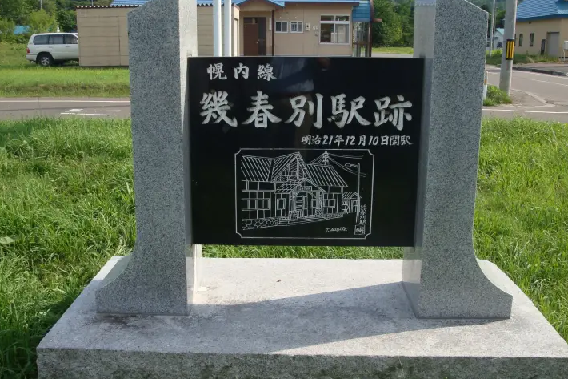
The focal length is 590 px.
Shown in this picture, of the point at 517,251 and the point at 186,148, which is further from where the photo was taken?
the point at 517,251

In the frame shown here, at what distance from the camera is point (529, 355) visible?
266 cm

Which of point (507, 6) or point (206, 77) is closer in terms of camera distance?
point (206, 77)

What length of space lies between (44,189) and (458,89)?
3840 mm

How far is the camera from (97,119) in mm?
9096

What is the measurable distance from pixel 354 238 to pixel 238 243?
0.63 meters

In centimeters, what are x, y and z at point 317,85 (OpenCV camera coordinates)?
(17, -53, 301)

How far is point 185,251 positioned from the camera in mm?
3004

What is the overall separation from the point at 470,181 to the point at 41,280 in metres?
2.80

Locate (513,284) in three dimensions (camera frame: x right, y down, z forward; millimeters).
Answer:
(1355, 563, 3518)

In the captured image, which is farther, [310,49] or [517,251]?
[310,49]

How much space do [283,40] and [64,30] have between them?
149 feet

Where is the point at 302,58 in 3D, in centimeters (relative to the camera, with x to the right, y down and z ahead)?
(9, -66, 299)

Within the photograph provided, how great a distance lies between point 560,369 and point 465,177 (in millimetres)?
969

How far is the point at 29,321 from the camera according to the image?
323 centimetres

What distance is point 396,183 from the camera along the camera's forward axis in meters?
3.12

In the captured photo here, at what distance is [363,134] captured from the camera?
3.05 meters

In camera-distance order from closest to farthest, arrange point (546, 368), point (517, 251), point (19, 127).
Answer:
point (546, 368) < point (517, 251) < point (19, 127)

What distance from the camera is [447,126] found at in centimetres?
289

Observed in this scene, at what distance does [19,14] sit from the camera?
72.2m

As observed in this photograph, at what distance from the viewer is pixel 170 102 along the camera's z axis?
2877 mm

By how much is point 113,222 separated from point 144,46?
7.31ft

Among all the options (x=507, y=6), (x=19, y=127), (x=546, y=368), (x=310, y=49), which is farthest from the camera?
(x=310, y=49)
